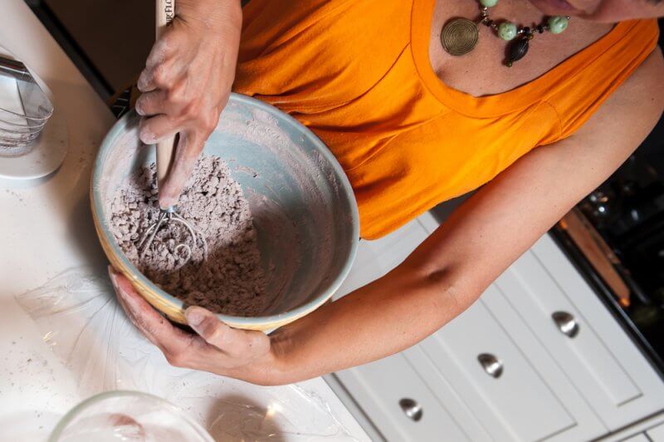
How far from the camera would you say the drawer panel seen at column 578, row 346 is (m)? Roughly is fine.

1.84 m.

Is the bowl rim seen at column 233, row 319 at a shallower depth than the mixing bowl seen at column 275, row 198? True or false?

True.

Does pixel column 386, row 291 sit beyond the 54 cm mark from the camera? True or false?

True.

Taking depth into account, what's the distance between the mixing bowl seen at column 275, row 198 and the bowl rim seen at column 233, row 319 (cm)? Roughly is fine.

22 cm.

